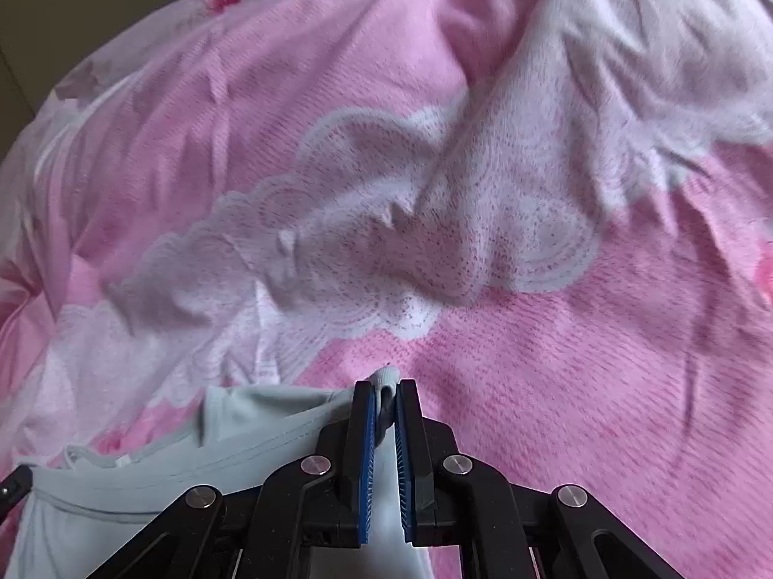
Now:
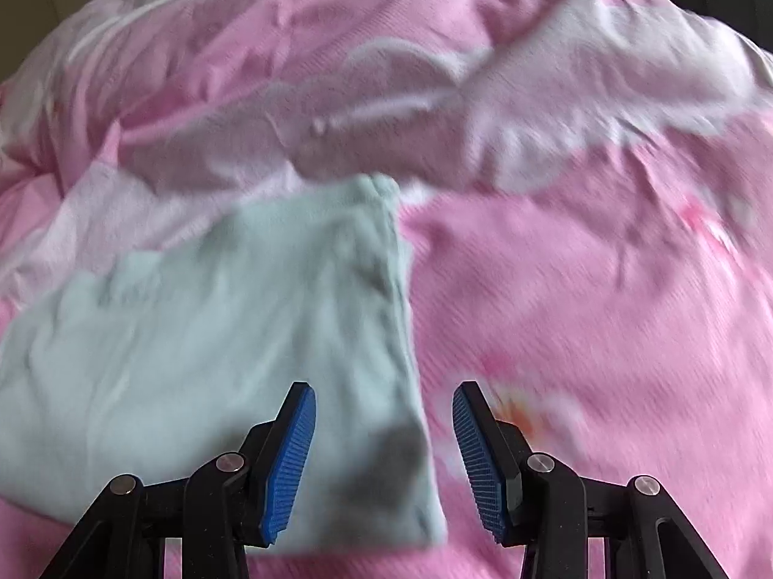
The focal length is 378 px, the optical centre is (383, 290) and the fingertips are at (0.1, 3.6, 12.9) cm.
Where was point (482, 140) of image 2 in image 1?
[486, 230]
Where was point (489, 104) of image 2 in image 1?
[484, 177]
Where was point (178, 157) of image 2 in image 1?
[144, 292]
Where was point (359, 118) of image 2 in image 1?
[330, 224]
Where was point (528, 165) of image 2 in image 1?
[553, 250]
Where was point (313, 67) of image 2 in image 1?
[262, 167]
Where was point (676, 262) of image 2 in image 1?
[759, 369]
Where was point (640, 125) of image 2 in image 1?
[685, 150]
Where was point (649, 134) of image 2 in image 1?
[698, 160]
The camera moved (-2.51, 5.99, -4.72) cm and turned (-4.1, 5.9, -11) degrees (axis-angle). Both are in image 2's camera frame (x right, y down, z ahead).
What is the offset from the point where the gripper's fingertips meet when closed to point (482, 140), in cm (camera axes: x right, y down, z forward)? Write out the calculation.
Same point in image 1: (486, 230)
Lens distortion: too large to triangulate
Estimated depth ~ 20.7 cm
Right of the camera ~ 5.9 cm
Down from the camera ~ -8.9 cm
Offset = (right, down, depth) - fingertips = (5.9, -8.9, 20.7) - (0.1, 3.6, 12.9) = (5.8, -12.5, 7.8) cm
Is that point where the fingertips would close? no
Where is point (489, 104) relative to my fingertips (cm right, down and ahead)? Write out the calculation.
Same point in image 1: (484, 177)
Lens distortion: too large to triangulate
Estimated depth ~ 20.2 cm
Right of the camera ~ 6.4 cm
Down from the camera ~ -11.3 cm
Offset = (right, down, depth) - fingertips = (6.4, -11.3, 20.2) - (0.1, 3.6, 12.9) = (6.3, -14.9, 7.3) cm
Is that point where the fingertips would close? no
